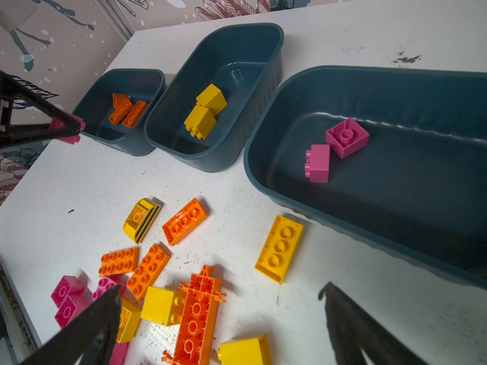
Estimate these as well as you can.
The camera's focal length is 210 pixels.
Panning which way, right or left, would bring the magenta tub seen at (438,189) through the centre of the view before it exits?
right
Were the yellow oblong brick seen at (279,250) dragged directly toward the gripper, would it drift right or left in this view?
left
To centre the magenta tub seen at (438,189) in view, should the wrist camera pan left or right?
right
